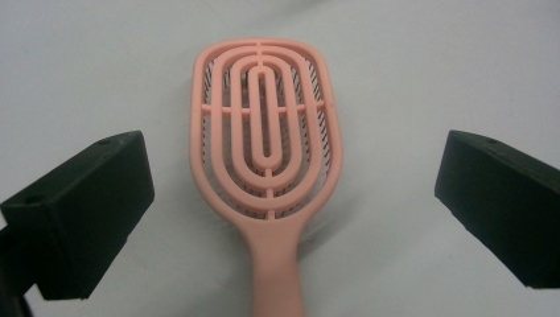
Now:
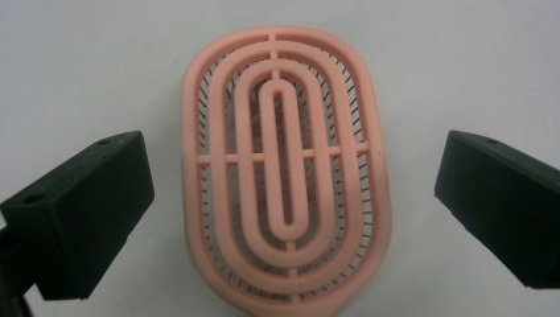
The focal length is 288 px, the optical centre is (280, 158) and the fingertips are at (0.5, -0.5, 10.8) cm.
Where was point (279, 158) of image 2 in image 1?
[261, 112]
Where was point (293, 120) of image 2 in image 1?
[272, 90]
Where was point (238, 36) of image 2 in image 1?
[233, 42]
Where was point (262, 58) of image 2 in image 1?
[250, 54]
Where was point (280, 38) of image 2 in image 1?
[264, 44]
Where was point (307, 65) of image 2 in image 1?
[282, 59]
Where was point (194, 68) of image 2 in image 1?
[201, 59]
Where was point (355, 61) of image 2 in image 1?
[317, 56]
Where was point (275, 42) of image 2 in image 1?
[260, 46]
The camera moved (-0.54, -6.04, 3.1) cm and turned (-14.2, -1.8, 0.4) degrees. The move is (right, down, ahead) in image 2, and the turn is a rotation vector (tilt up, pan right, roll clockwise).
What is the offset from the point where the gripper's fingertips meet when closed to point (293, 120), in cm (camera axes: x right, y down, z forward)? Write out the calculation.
Match in image 1: (272, 90)
Lens distortion: small
Without the rotation = (272, 90) rotated by (14.2, 1.8, -0.4) degrees = (280, 8)
Disparity in y = 8 - 120 = -112 px
Pixels from centre = 8 - 158 = -150 px
Depth = (focal length * move down - pixels from centre * move ahead) / disparity = (288 * (-6.04) - (-150) * 3.1) / (-112) = (-1739.52 - (-465)) / (-112) = -1274.52 / (-112) = 11.4 cm
Right of the camera = (x - centre x) * depth / focal length = (293 - 280) * 11.4 / 288 = 0.5 cm
Down from the camera = (y - centre y) * depth / focal length = (120 - 158) * 11.4 / 288 = -1.5 cm
Offset = (right, down, depth) - fingertips = (0.5, -1.5, 11.4) - (0.5, -0.5, 10.8) = (0.0, -1.0, 0.6) cm
Would the fingertips close on that exact spot? maybe
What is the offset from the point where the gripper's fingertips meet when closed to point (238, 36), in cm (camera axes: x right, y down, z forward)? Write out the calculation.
Match in image 1: (233, 42)
Lens distortion: small
Without the rotation = (233, 42) rotated by (14.2, 1.8, -0.4) degrees = (235, -51)
Disparity in y = -51 - 36 = -87 px
Pixels from centre = -51 - 158 = -209 px
Depth = (focal length * move down - pixels from centre * move ahead) / disparity = (288 * (-6.04) - (-209) * 3.1) / (-87) = (-1739.52 - (-647.9)) / (-87) = -1091.62 / (-87) = 12.5 cm
Right of the camera = (x - centre x) * depth / focal length = (238 - 280) * 12.5 / 288 = -1.8 cm
Down from the camera = (y - centre y) * depth / focal length = (36 - 158) * 12.5 / 288 = -5.3 cm
Offset = (right, down, depth) - fingertips = (-1.8, -5.3, 12.5) - (0.5, -0.5, 10.8) = (-2.3, -4.8, 1.7) cm
Would the fingertips close on that exact spot? no
